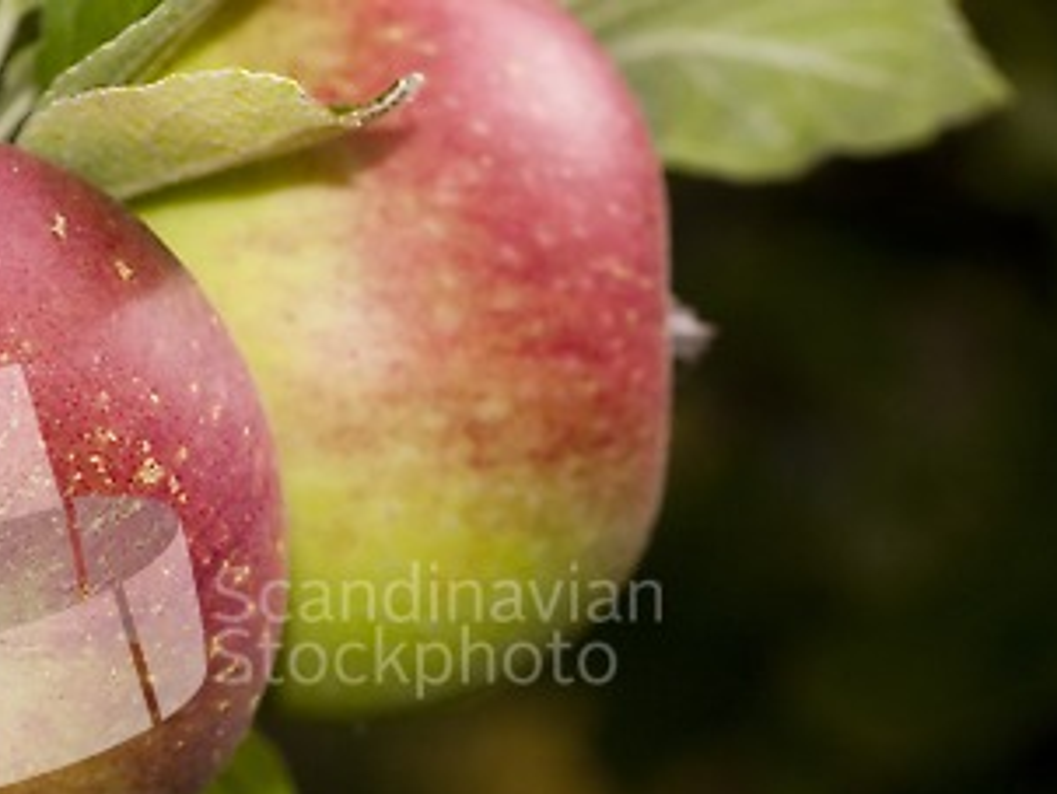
Say the depth of the small leaf behind apple at [190, 127]. Use inches.
Answer:
The camera is 14.5 inches from the small leaf behind apple at [190, 127].
How much distance separates the camera from the spot at [498, 610]? Use inches.
Answer:
The spot at [498, 610] sits about 15.9 inches away.
How far from the camera would you say the spot at [470, 645] is? Use inches.
Answer:
It's roughly 16.0 inches from the lens.
I'd like the distance from the camera to the spot at [537, 599]. Use inches.
Answer:
That's 16.0 inches.
